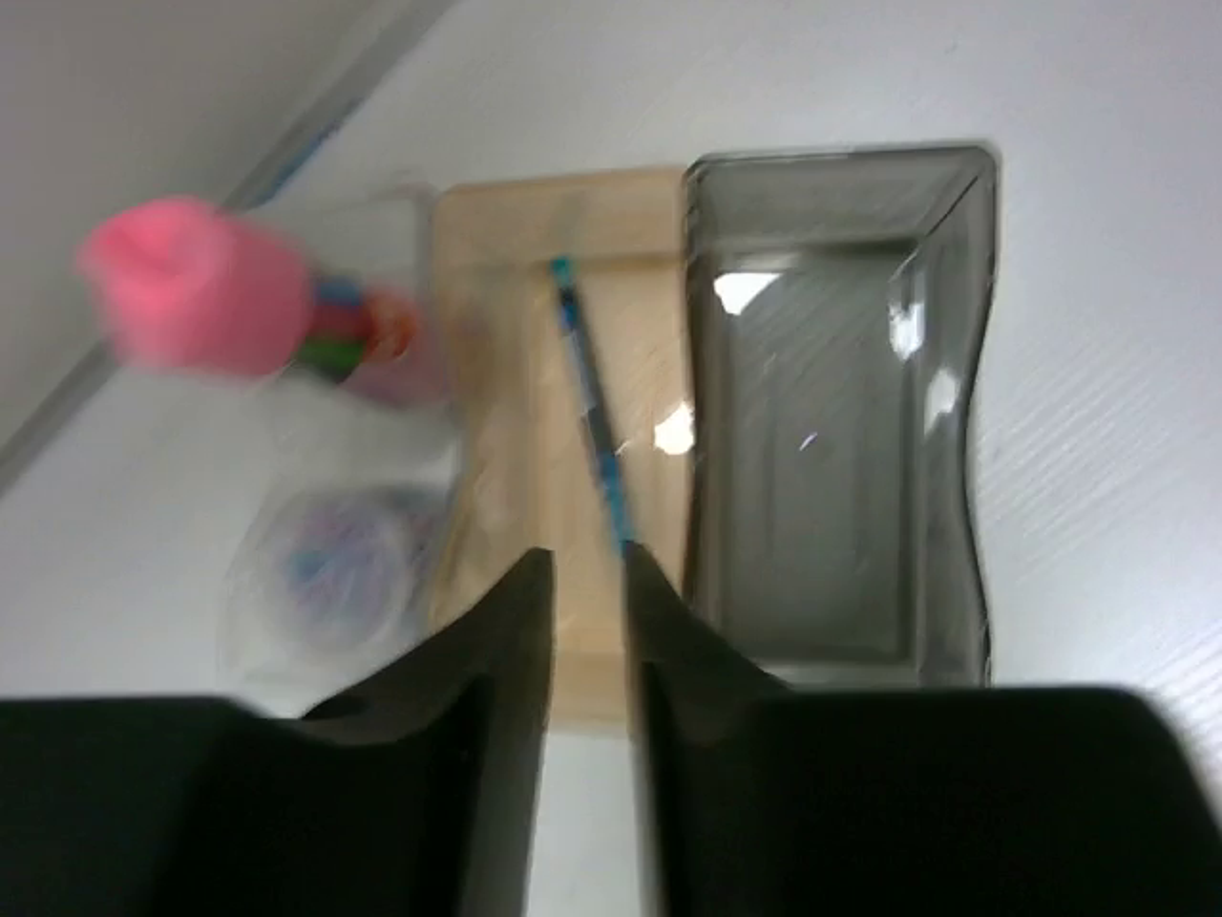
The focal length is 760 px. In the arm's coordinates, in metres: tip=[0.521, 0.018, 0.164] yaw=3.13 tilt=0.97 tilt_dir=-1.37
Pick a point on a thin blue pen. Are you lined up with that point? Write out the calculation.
Thin blue pen: pixel (592, 411)
Spot straight below the gripper: (706, 538)
Error right in the picture ≈ -0.043 m
Error up in the picture ≈ 0.048 m
Picture right, in the arm's axes = (cos(yaw), sin(yaw)) = (cos(3.13), sin(3.13)) = (-1.000, 0.012)
Picture up, in the arm's axes = (-sin(yaw), cos(yaw)) = (-0.012, -1.000)
Move = error right × picture right + error up × picture up = -0.043 × (-1.000, 0.012) + 0.048 × (-0.012, -1.000) = (0.042, -0.049) m
Goal = tip + move = (0.521, 0.018) + (0.042, -0.049) = (0.563, -0.031) m
Distance to move = √(0.042² + (-0.049)²) = 0.065 m
Lined up (within 0.02 m)? 0.065 ≥ 0.02, so no
